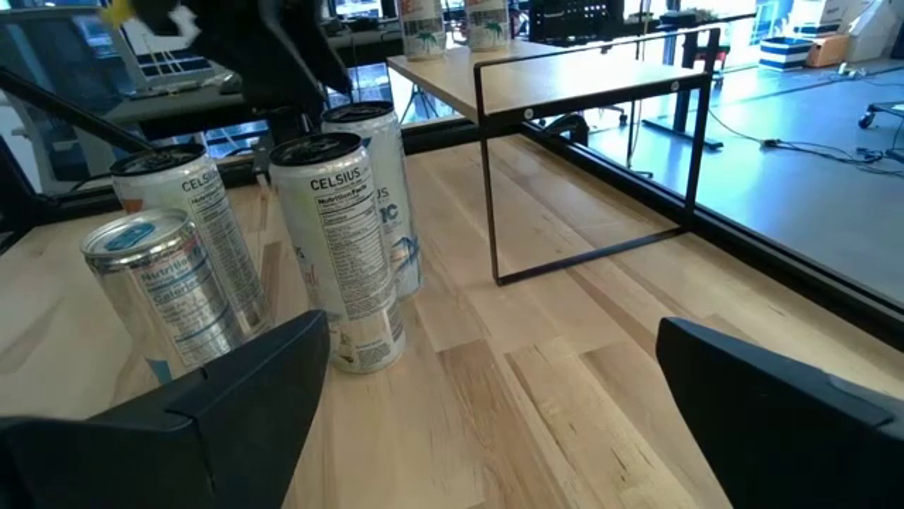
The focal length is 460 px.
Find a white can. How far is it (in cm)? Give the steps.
Position in the image: (428, 44)
Endpoints: (402, 31), (443, 26)
Span in the image = √((443 − 402)² + (31 − 26)²) = 41 px
Actual span ≈ 5.4 cm
Depth = focal length × actual span ÷ span in the image = 460 × 5.4 ÷ 41 = 60.6 cm
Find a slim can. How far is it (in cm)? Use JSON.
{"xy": [146, 253], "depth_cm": 22.7}
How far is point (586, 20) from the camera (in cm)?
227.7
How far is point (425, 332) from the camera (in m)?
0.355
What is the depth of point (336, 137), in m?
0.270
